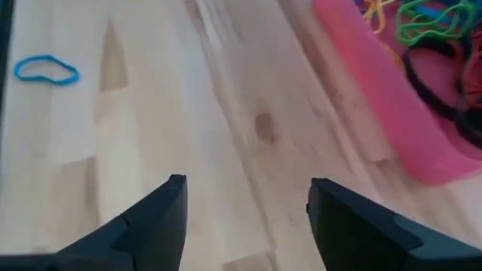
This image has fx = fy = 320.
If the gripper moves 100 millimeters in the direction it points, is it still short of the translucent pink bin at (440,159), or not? No.
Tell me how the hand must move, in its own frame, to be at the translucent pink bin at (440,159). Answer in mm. Right 129 millimeters, down 30 millimeters, forward 85 millimeters.
